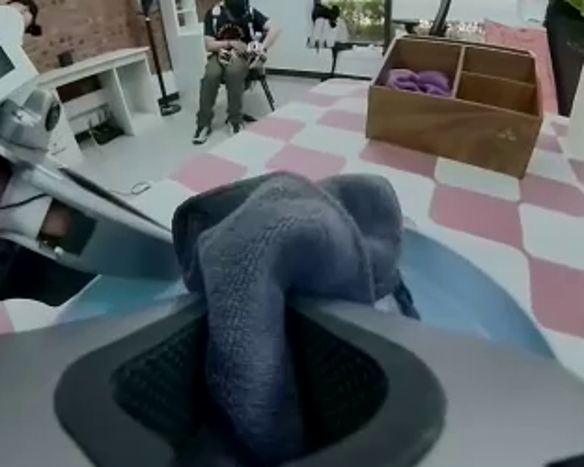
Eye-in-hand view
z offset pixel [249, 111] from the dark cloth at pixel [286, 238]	2232 mm
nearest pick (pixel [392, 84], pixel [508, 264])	Pixel [508, 264]
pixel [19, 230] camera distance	92 mm
